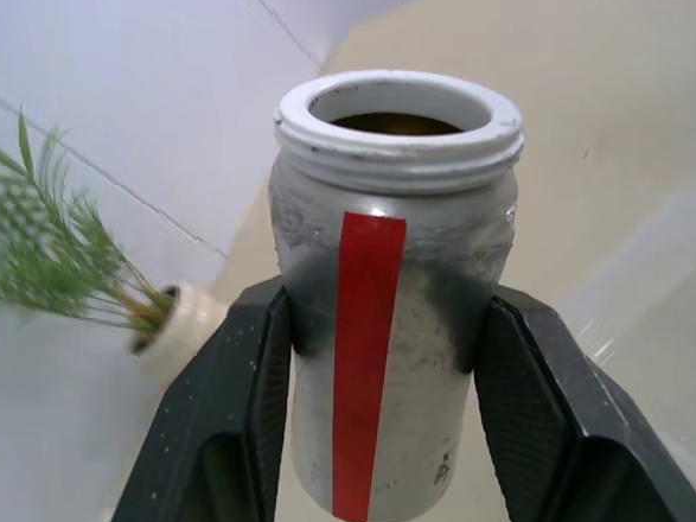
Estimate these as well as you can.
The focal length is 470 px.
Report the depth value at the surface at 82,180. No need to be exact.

Around 52 cm.

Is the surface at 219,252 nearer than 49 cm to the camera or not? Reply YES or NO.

NO.

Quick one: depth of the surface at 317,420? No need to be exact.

That's 10 cm.

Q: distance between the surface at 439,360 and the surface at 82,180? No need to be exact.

Straight line: 55 cm.

